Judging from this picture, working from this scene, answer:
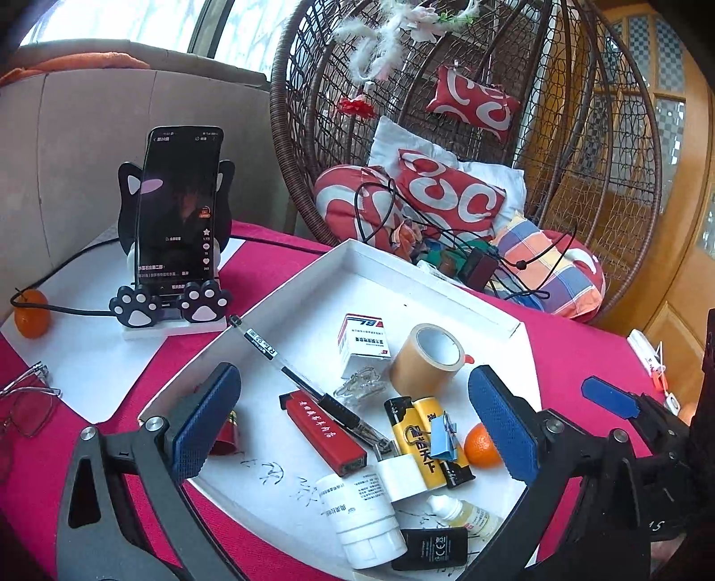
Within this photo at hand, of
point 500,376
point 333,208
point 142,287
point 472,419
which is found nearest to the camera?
point 142,287

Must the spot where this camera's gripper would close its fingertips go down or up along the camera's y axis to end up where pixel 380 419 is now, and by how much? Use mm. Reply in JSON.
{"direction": "down", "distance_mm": 62}

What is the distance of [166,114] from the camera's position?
28.4 centimetres

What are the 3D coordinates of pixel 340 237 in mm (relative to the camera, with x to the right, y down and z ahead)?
(-20, -82, 404)

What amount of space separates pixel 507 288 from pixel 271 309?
1.679ft

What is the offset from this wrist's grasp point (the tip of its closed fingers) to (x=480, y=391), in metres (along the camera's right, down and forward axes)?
(0.051, 0.005, -0.034)

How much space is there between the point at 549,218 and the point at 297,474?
0.986 m

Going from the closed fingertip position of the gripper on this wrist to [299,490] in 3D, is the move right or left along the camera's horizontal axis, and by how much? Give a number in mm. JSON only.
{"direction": "left", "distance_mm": 33}

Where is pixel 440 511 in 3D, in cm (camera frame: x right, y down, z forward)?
(5.4, 13.8, 12.6)

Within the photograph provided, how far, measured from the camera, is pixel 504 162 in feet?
2.695

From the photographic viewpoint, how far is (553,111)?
2.083 ft

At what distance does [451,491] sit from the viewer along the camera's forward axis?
150 millimetres

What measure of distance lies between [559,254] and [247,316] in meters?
0.663

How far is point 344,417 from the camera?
0.167m

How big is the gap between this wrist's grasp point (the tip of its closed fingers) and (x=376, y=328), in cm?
9.7

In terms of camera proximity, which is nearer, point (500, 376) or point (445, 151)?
point (500, 376)

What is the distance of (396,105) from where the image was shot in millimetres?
765

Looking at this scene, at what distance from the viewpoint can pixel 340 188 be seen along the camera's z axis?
41.7 centimetres

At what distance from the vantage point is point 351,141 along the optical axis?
695 millimetres

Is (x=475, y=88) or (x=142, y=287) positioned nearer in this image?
(x=142, y=287)

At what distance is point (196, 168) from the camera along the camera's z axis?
192 mm

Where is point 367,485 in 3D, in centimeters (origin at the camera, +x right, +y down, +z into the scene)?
(0.7, 10.0, 11.7)

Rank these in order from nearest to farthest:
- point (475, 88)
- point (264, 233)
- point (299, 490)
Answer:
1. point (299, 490)
2. point (264, 233)
3. point (475, 88)

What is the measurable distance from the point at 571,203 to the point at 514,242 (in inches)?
13.09

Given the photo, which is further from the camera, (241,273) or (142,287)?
(241,273)

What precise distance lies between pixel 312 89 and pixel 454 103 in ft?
1.657

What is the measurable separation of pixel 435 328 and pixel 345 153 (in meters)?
0.631
